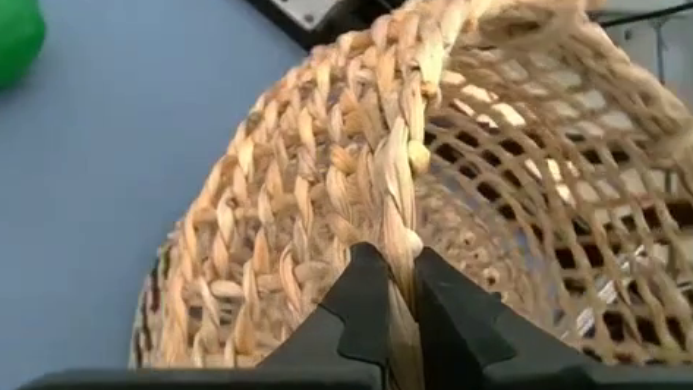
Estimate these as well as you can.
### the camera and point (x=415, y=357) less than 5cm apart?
no

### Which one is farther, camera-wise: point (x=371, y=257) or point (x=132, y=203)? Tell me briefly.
Point (x=132, y=203) sits farther back.

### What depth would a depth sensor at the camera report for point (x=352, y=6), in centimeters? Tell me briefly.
I'd say 45.2cm.

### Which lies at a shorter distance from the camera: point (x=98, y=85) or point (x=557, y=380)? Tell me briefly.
That would be point (x=557, y=380).

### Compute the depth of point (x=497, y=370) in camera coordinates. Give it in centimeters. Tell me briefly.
It's 5.6cm away.

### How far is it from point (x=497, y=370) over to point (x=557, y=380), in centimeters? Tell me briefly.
Roughly 1.6cm.

